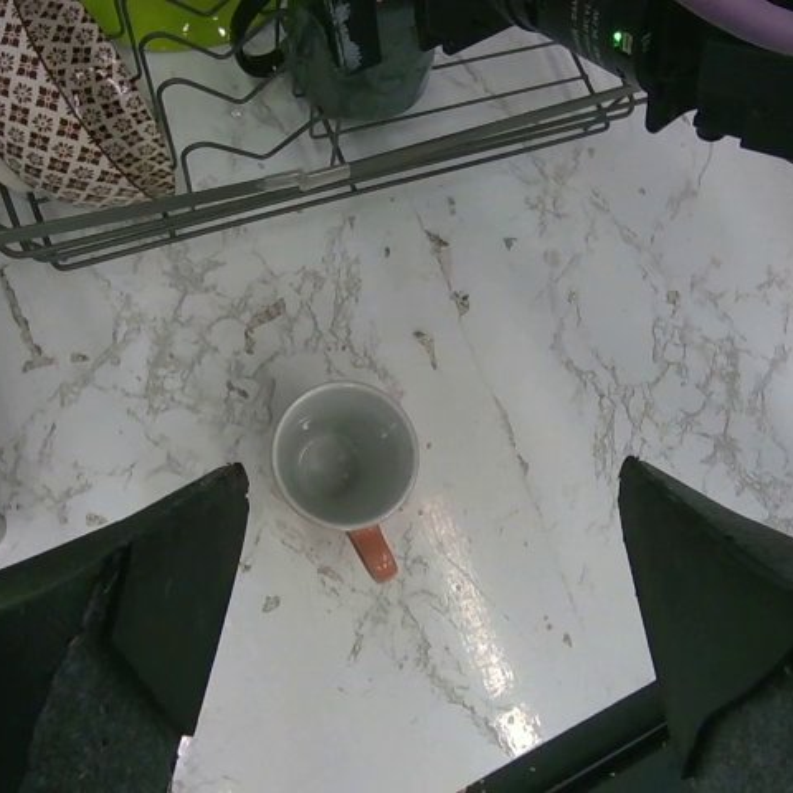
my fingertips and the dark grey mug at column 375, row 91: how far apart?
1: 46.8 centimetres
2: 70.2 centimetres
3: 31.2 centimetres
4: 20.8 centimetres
3
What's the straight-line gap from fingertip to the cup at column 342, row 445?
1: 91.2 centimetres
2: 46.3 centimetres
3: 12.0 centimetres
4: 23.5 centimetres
4
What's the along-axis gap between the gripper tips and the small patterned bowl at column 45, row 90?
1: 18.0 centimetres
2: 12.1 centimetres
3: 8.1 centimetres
1
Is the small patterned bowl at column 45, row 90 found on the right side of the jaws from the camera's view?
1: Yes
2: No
2
